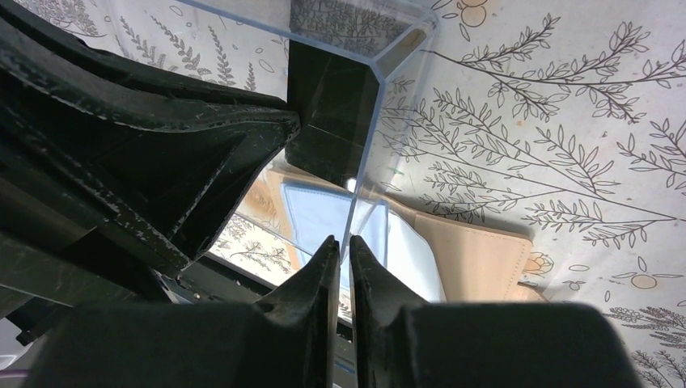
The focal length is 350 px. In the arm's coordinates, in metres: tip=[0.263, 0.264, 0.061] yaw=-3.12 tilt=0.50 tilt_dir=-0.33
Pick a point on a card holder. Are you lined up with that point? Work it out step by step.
Card holder: at (476, 259)
Going straight down, the gripper lands at: (388, 177)
Offset right in the picture ≈ 0.054 m
Offset up in the picture ≈ -0.041 m
Picture right, in the arm's axes = (cos(yaw), sin(yaw)) = (cos(-3.12), sin(-3.12)) = (-1.000, -0.022)
Picture up, in the arm's axes = (-sin(yaw), cos(yaw)) = (0.022, -1.000)
Move = offset right × picture right + offset up × picture up = 0.054 × (-1.000, -0.022) + (-0.041) × (0.022, -1.000) = (-0.055, 0.040) m
Target = tip + move = (0.263, 0.264) + (-0.055, 0.040) = (0.208, 0.304) m
Length of the move = √((-0.055)² + 0.040²) = 0.068 m
Lined up (within 0.02 m)? 0.068 ≥ 0.02, so no
